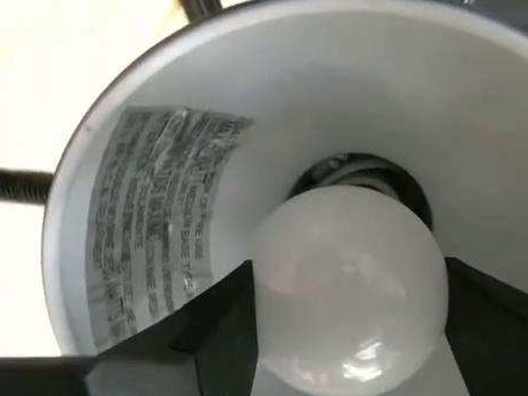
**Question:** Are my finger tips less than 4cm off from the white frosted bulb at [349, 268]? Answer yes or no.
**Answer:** yes

